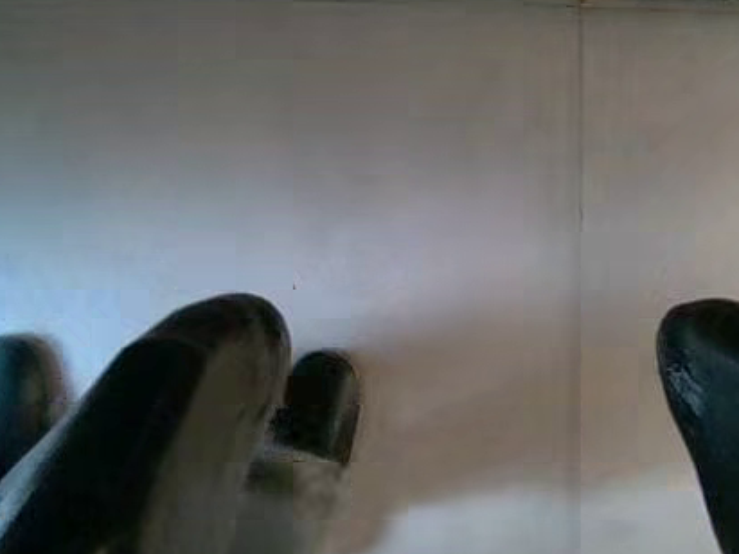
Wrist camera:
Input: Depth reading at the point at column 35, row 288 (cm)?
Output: 65.5cm
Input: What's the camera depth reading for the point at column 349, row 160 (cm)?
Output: 63.4cm
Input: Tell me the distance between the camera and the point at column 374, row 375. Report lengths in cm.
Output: 63.7cm
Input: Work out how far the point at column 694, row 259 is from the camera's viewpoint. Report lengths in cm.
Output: 62.0cm
